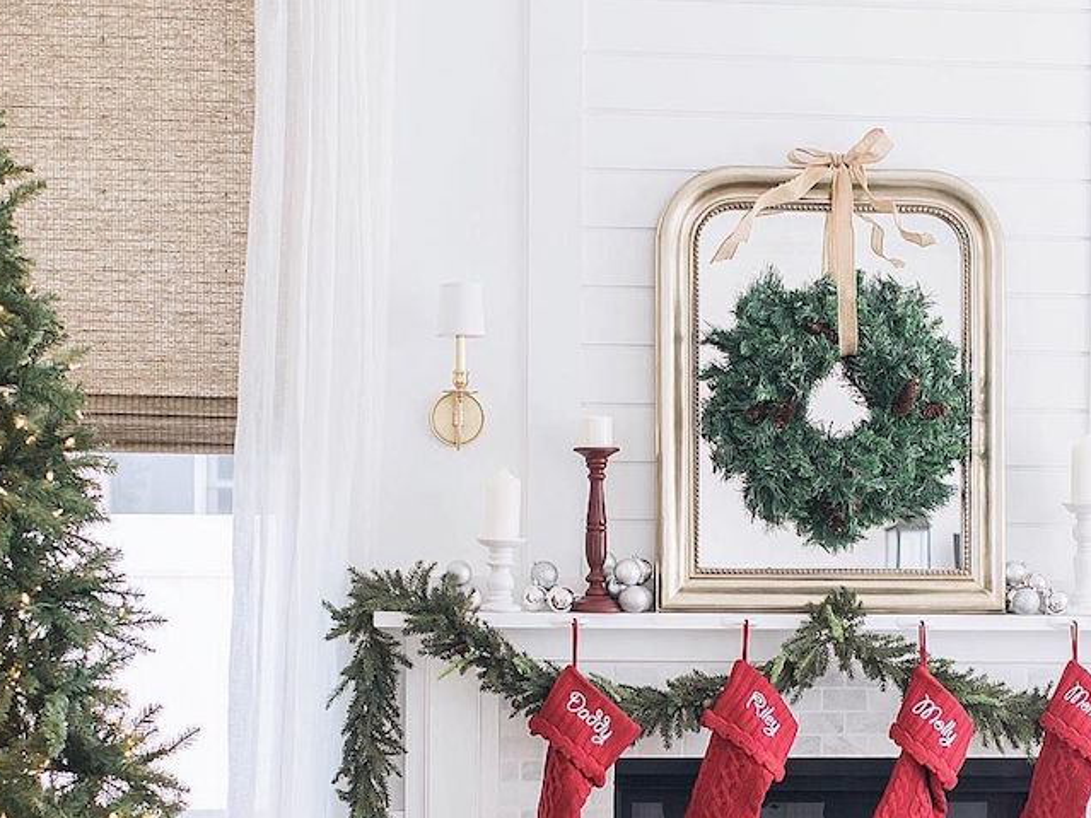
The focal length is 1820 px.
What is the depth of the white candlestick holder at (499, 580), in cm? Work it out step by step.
Opposite edges: (501, 541), (501, 612)
Actual size: about 12.9 cm
Apparent size = 612 - 541 = 71 px
Depth = focal length * actual size / apparent size = 1820 * 12.9 / 71 = 330.7 cm
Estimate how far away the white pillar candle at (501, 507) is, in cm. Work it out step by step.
Opposite edges: (506, 470), (498, 543)
Actual size: about 13.2 cm
Apparent size = sqrt((506 - 498)^2 + (543 - 470)^2) = 73 px
Depth = focal length * actual size / apparent size = 1820 * 13.2 / 73 = 329.1 cm
